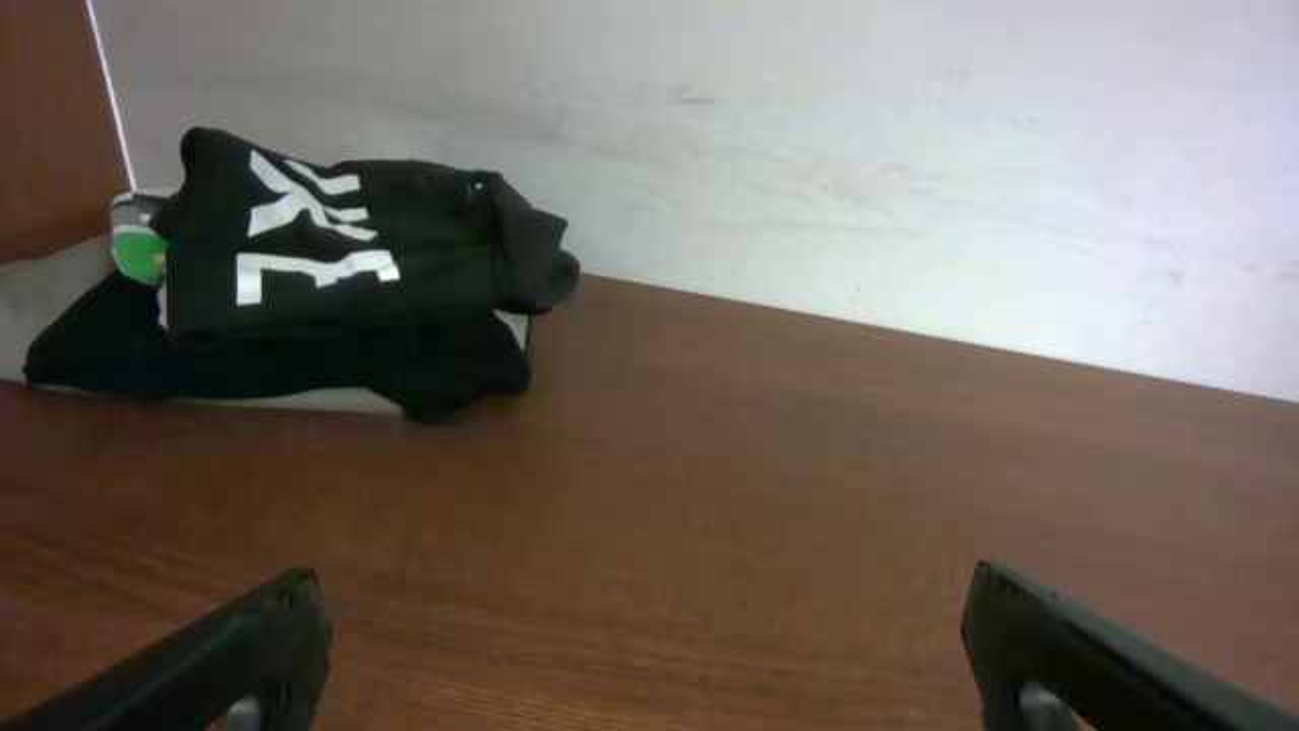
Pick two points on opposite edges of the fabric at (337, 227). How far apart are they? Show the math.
Actual span ≈ 22.9 cm
Endpoints: (166, 238), (553, 215)
Span in pixels = √((553 − 166)² + (238 − 215)²) = 388 px
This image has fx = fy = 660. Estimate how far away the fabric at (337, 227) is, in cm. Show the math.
Distance = focal length × actual span ÷ span in pixels = 660 × 22.9 ÷ 388 = 39.0 cm
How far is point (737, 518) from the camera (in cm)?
36.5
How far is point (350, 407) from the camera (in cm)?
38.5
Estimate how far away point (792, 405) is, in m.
0.48
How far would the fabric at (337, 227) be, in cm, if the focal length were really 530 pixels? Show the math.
Distance = focal length × actual span ÷ span in pixels = 530 × 22.9 ÷ 388 = 31.3 cm
